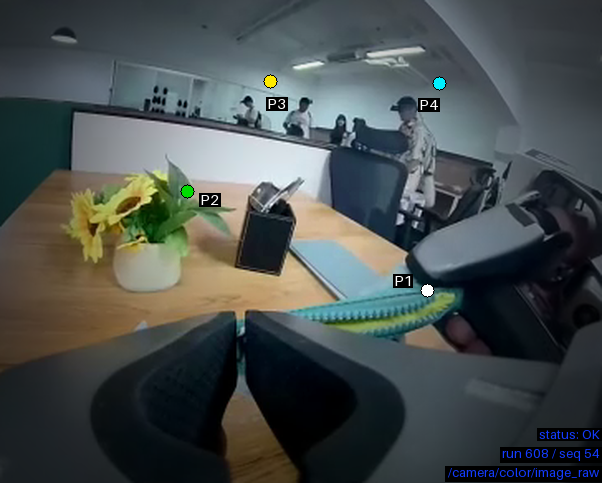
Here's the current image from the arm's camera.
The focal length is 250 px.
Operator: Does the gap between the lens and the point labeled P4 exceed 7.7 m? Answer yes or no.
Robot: no
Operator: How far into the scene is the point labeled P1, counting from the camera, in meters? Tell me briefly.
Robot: Estimated at 0.13 m.
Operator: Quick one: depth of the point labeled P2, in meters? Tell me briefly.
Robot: 0.34 m or so.
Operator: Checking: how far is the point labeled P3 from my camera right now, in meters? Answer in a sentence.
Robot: It's roughly 4.63 m from the lens.
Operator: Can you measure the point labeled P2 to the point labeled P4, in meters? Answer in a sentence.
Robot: I'd say 5.42 m.
